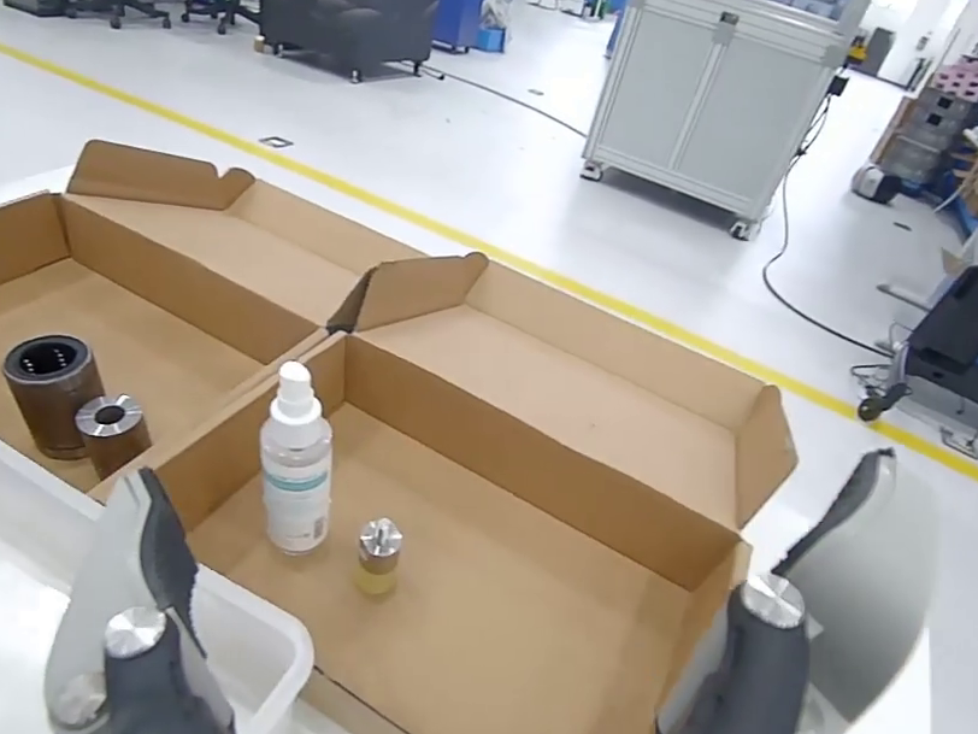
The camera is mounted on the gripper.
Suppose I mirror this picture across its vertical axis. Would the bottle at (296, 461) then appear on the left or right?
right
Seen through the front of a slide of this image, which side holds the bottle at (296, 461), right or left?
left
